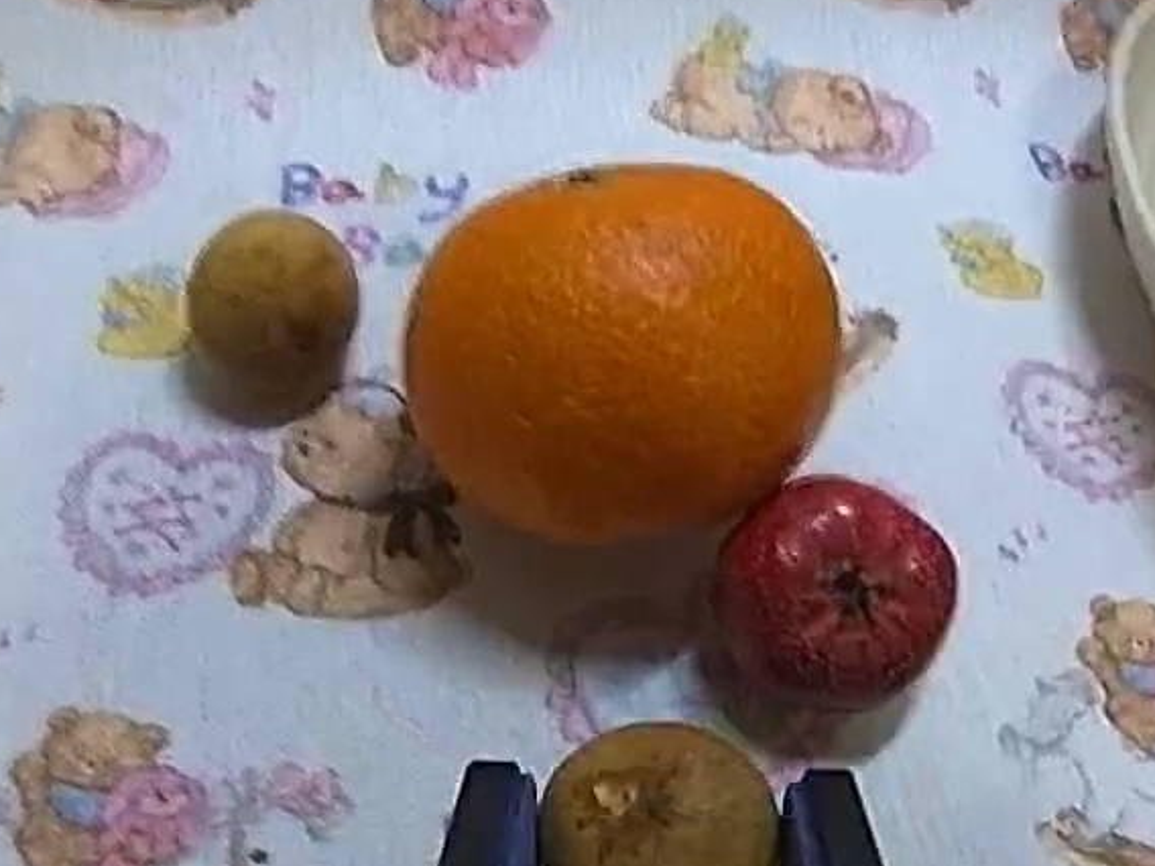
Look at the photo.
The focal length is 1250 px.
### Suppose the small red fruit at (836,578) stays put and the big orange at (623,348) gets nudged away from it. Seen from the camera, does the big orange at (623,348) slide right or left?
Left.

### If the image were flipped vertically, which would be further left, the small red fruit at (836,578) or the big orange at (623,348)?
The big orange.

